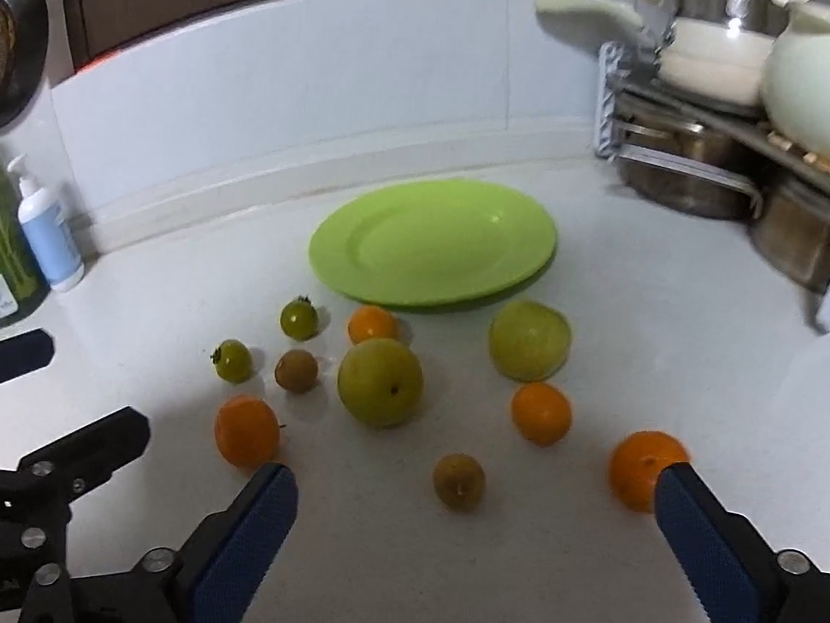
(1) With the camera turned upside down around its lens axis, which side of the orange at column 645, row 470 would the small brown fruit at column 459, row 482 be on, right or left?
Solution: right
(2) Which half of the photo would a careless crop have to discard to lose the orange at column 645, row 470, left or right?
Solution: right
